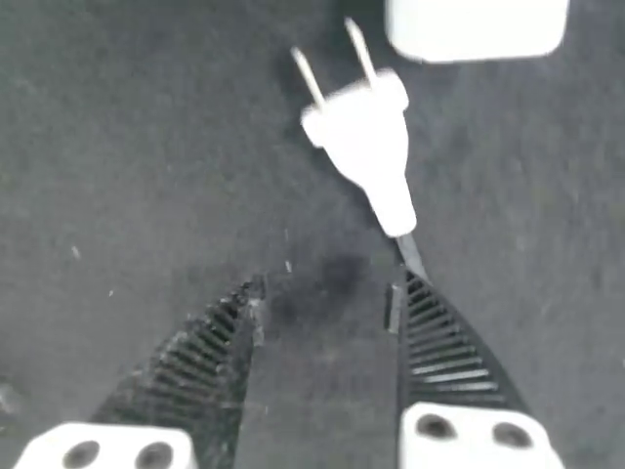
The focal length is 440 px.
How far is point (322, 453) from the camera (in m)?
0.178
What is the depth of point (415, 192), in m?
0.126
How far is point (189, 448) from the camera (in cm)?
7.2
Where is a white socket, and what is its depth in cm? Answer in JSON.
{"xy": [477, 27], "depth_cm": 9.3}
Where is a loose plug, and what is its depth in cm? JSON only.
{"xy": [366, 146], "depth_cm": 10.7}
